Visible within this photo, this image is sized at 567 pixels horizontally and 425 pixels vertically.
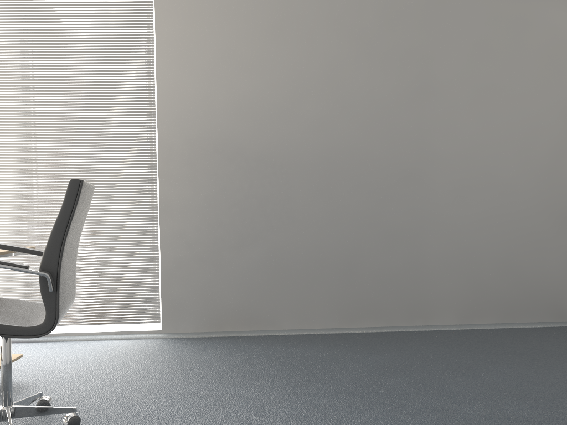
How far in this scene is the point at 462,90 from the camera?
3601 millimetres

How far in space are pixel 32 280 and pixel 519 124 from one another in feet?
12.3

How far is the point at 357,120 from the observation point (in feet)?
11.7

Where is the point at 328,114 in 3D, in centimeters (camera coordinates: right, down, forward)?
(32, -71, 357)

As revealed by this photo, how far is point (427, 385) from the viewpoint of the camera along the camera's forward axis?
250 centimetres

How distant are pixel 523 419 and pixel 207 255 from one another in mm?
2213

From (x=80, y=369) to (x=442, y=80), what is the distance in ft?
10.2

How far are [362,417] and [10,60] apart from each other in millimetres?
3366

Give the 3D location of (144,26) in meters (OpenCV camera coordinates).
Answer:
(-1.01, -1.35, 3.57)

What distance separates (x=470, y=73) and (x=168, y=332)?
2897mm

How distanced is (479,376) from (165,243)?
2196mm

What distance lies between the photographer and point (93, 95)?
3.57m

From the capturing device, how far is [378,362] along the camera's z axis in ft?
9.42

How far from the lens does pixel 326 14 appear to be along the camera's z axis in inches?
140

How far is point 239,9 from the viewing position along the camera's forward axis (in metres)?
3.53

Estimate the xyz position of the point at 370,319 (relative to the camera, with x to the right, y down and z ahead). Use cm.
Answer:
(63, 78, 359)

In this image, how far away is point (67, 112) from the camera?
11.7 feet

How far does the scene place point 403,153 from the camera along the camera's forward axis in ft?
11.8
